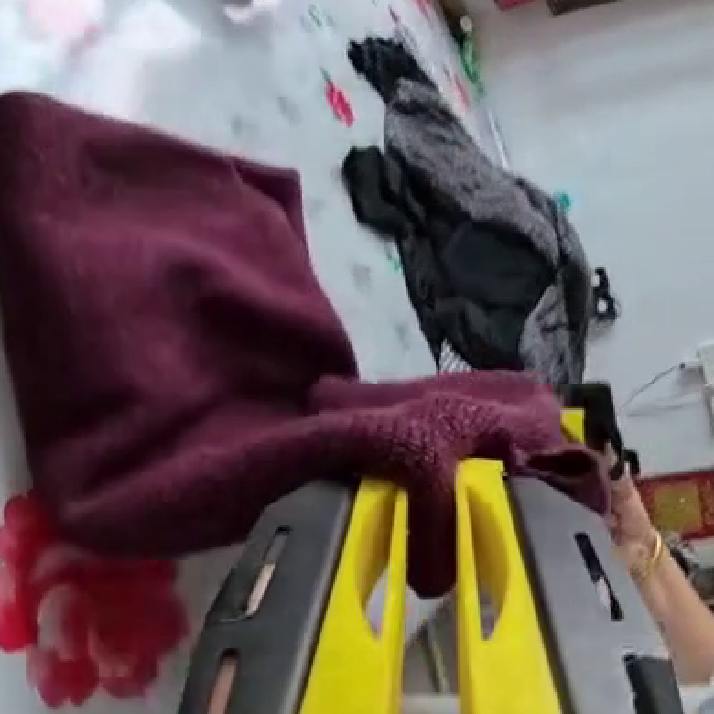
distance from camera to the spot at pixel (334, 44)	79.9 cm.
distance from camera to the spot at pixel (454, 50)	192.6 cm.
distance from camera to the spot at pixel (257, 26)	59.6 cm.
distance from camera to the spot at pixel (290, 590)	8.1 cm.
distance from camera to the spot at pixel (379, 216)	74.0 cm.
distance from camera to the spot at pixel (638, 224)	177.2 cm.
